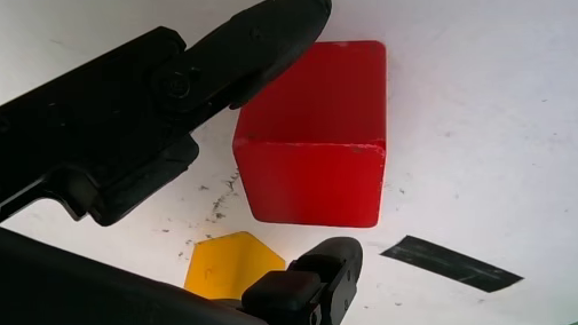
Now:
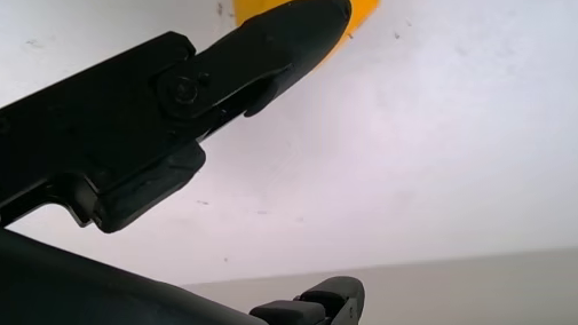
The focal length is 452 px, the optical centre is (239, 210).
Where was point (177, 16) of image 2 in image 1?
[157, 242]
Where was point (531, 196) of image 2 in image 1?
out of view
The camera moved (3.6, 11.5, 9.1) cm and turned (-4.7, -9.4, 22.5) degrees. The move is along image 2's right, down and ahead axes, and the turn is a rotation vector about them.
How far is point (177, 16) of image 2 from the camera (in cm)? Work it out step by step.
Same point in image 1: (157, 242)
Lens distortion: small
Corrected for the turn = (157, 242) rotated by (4.7, 9.4, -22.5) degrees = (241, 220)
Disparity in y = 220 − 16 = 204 px
Pixels from centre = 220 − 210 = 10 px
Depth = (focal length × move down − pixels from centre × move ahead) ÷ disparity = (452 × 11.5 − 10 × 9.1) ÷ 204 = (5198 − 91) ÷ 204 = 5107 ÷ 204 = 25.0 cm
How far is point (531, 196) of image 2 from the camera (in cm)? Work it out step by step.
Same point in image 1: out of view, so can't triangulate
Depth by eye ≈ 48.9 cm
